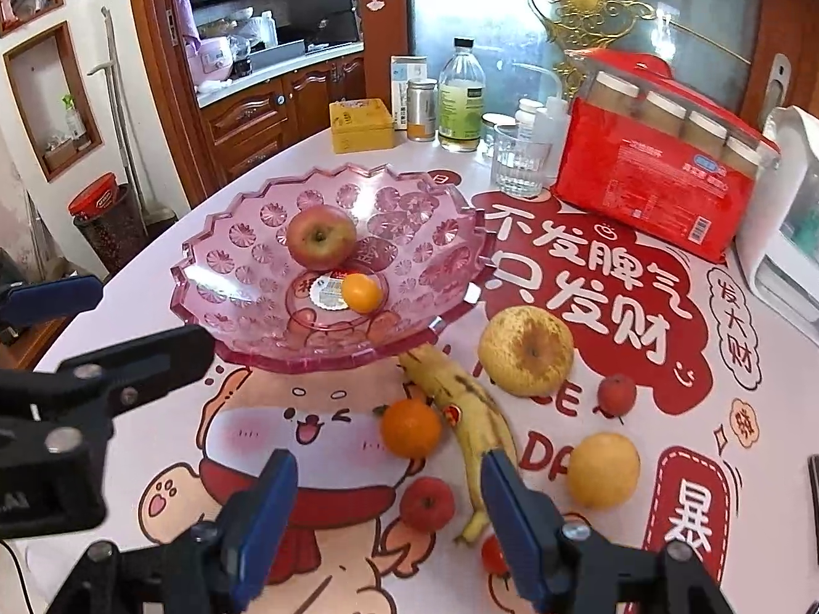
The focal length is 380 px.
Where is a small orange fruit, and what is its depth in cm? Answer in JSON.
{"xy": [409, 425], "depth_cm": 23.3}
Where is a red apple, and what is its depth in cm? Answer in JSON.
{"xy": [320, 233], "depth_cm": 32.5}
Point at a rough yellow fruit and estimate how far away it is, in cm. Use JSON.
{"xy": [525, 349], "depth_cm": 24.5}
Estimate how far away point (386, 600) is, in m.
0.20
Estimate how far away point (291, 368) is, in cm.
21.8
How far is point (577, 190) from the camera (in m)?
0.42
